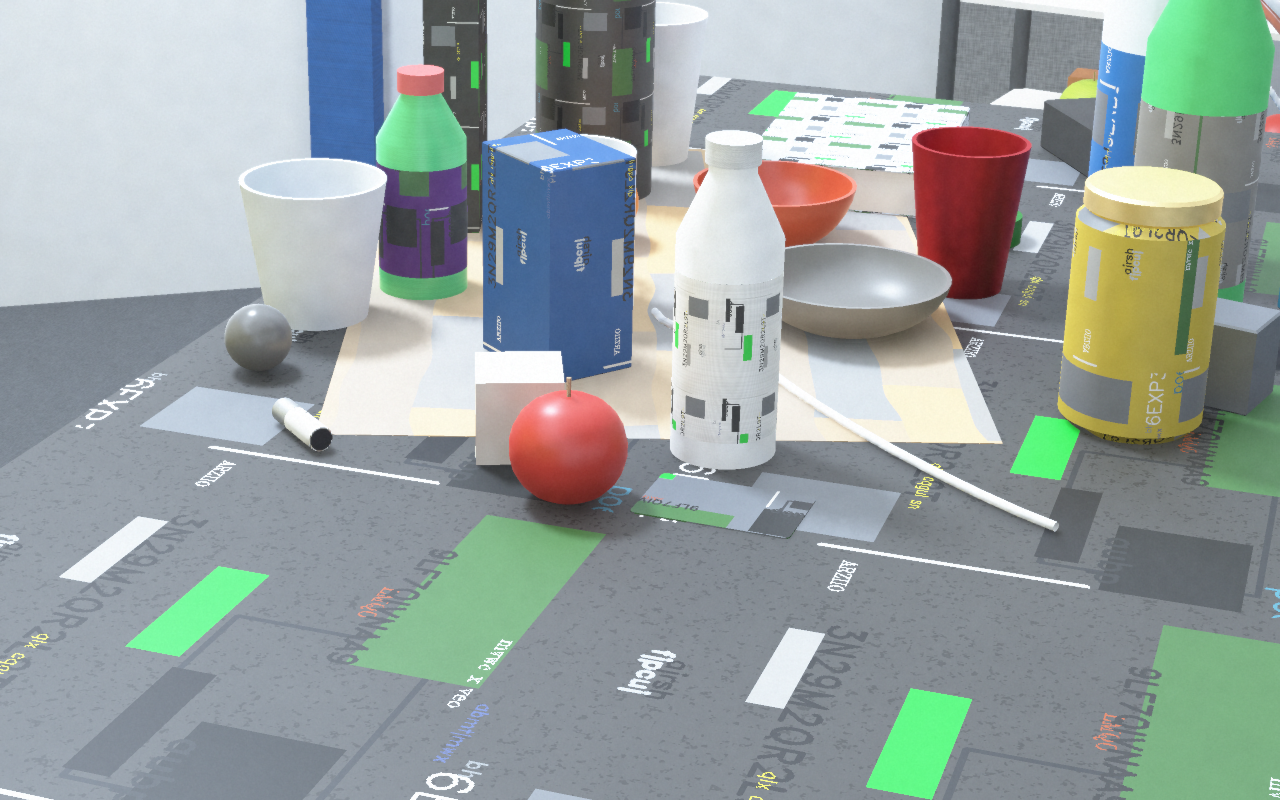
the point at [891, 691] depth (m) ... 1.00
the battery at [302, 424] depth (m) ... 1.23
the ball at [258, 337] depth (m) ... 1.32
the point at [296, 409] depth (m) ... 1.25
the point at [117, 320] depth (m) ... 3.92
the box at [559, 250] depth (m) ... 1.30
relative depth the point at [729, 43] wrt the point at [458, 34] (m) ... 2.65
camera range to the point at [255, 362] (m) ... 1.32
